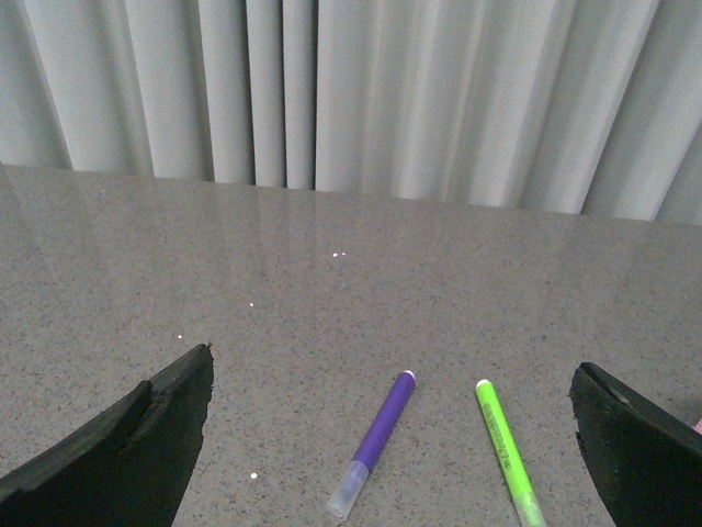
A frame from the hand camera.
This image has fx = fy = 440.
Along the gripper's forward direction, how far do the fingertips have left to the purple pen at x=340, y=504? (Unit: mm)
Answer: About 94 millimeters, forward only.
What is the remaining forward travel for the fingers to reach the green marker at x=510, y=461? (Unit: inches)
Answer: Approx. 4.9 inches.
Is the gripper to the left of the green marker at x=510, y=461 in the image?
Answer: yes
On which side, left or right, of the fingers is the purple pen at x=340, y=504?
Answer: From what I can see, left.
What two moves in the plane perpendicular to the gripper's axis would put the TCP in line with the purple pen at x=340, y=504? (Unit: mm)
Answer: You'd move 15 millimeters left and 209 millimeters down.
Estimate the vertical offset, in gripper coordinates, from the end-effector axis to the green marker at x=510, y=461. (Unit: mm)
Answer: It's 206 millimeters down.
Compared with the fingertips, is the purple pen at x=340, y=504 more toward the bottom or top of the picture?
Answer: The purple pen at x=340, y=504 is closer to the bottom edge than the fingertips.
